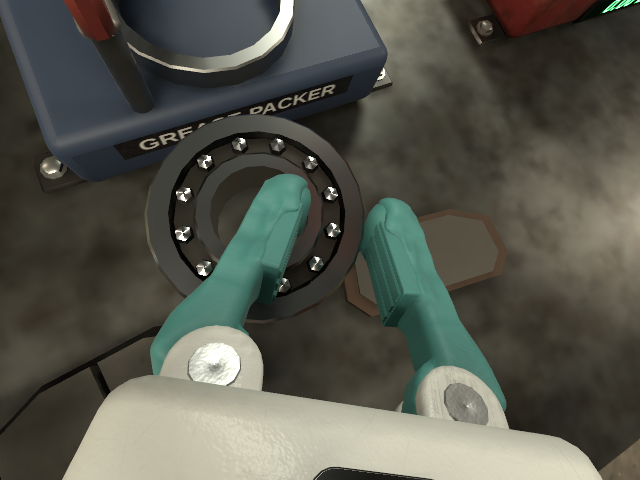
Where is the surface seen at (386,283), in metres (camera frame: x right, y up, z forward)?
(0.019, -0.013, 0.101)

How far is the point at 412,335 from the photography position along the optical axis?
0.093 meters

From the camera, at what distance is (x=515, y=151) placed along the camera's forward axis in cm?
27.6

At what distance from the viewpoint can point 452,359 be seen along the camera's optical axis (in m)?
0.080

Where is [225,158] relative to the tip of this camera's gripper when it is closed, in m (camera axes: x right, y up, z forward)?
(-0.038, 0.019, -0.004)

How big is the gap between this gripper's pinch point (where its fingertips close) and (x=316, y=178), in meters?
0.014

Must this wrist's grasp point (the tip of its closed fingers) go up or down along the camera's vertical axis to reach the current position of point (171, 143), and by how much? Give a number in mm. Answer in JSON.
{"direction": "up", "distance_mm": 46}

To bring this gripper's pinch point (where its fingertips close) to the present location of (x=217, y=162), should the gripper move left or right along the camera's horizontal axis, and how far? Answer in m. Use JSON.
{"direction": "left", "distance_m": 0.041}

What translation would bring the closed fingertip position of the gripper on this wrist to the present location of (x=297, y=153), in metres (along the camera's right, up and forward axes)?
(-0.014, 0.022, 0.001)

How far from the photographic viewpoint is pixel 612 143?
296 mm

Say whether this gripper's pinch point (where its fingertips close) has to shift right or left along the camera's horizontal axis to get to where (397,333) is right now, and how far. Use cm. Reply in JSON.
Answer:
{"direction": "right", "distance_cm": 4.5}

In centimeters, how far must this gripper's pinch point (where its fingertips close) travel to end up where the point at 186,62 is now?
11.9

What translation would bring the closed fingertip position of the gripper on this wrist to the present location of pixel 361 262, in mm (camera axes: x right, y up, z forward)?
(21, -24, 101)

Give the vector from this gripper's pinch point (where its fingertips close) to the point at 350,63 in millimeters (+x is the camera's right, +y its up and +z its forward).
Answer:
(13, 97, 86)

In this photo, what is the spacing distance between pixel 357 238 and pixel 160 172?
6.8 cm

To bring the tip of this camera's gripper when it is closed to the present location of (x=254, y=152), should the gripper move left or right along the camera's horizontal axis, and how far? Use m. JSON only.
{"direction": "left", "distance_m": 0.029}

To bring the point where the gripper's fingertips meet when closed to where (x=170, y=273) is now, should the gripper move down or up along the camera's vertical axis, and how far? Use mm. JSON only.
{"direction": "down", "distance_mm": 19}

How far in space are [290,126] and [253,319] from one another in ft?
0.220

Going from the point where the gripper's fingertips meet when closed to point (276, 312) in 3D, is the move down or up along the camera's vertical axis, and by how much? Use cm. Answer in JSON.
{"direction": "down", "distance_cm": 3.2}

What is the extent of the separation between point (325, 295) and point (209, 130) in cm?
6.7
